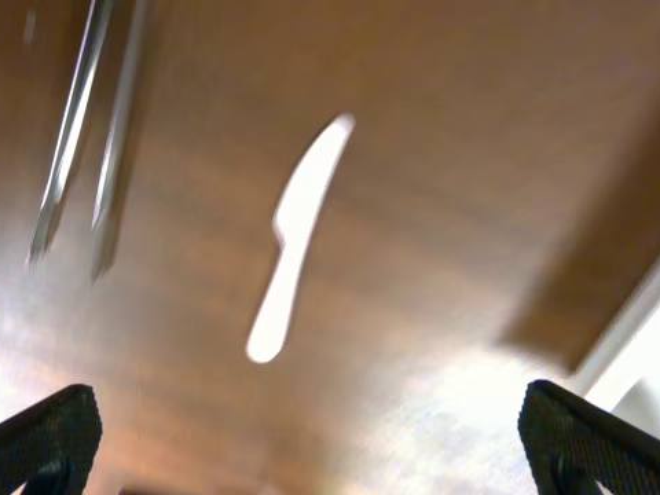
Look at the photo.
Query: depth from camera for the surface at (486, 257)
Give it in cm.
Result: 29.9
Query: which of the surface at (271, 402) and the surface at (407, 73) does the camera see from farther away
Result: surface at (271, 402)
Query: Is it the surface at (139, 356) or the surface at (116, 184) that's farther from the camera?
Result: surface at (139, 356)
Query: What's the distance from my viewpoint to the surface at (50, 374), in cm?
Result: 33.5
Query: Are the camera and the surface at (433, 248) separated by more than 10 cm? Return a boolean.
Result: true
